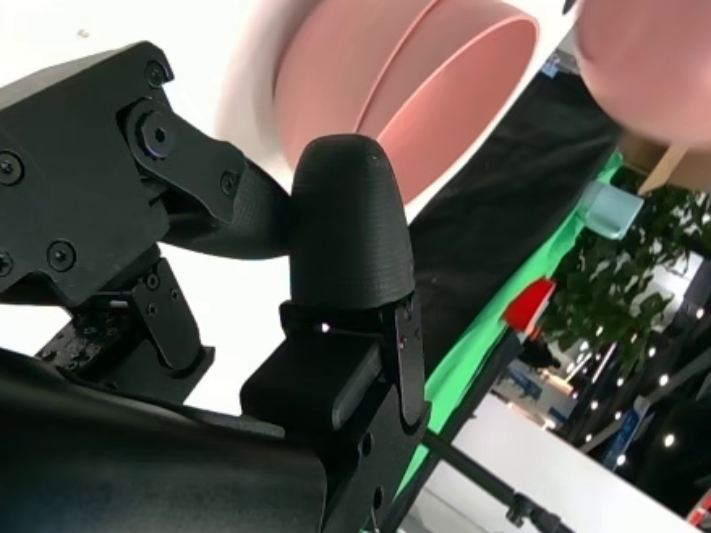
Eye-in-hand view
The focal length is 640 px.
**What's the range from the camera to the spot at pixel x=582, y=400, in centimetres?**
468.6

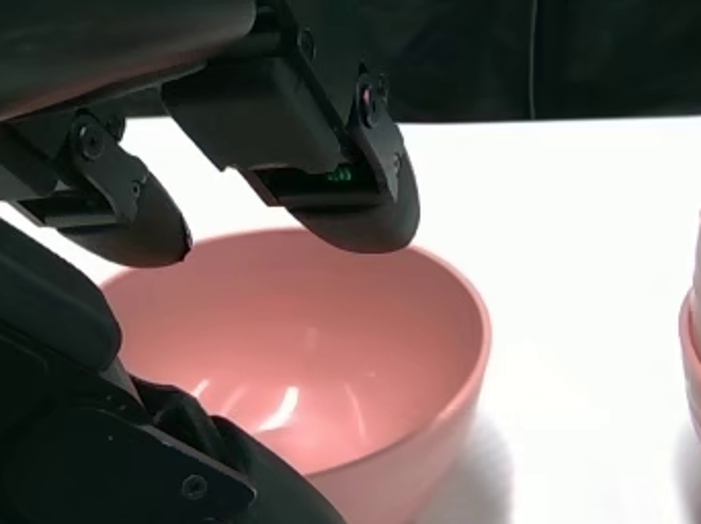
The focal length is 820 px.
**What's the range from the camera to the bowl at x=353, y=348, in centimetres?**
25.4

